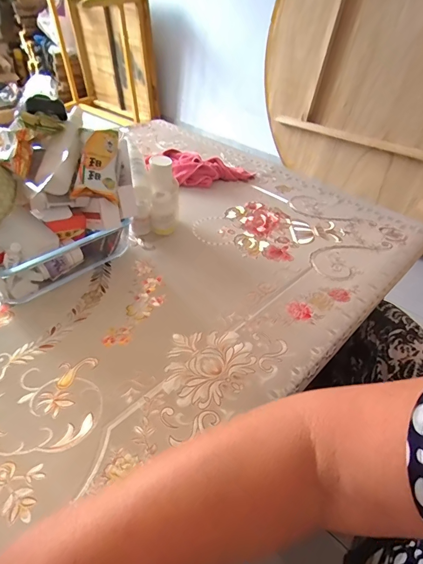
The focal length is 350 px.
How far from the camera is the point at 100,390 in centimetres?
36.8

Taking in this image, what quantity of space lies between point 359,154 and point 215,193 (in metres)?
0.962

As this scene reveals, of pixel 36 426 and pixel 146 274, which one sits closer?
pixel 36 426

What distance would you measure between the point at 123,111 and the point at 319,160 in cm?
146.9

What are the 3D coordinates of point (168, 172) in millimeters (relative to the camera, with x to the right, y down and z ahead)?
(-66, -170, 552)

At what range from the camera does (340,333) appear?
448mm

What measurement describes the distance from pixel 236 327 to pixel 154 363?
11.1 cm

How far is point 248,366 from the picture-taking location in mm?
400

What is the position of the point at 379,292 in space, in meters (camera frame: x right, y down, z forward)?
(0.245, 0.015, 0.517)

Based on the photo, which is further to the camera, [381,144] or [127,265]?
[381,144]

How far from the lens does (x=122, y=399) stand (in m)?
0.362

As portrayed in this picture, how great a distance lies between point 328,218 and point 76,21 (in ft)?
8.123

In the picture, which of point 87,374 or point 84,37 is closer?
point 87,374

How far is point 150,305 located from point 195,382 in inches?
5.17

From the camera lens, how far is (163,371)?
0.390 metres

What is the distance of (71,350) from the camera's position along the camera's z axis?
0.404 m

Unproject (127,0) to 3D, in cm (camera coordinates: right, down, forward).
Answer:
(-45.5, -152.0, 191.9)

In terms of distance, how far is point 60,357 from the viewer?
39.5 centimetres

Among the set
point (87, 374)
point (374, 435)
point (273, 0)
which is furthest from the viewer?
point (273, 0)

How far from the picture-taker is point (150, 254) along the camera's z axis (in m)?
0.547

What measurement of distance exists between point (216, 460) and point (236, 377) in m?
0.156

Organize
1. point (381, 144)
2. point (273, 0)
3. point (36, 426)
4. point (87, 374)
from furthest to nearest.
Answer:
point (273, 0)
point (381, 144)
point (87, 374)
point (36, 426)

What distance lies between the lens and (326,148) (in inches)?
58.20
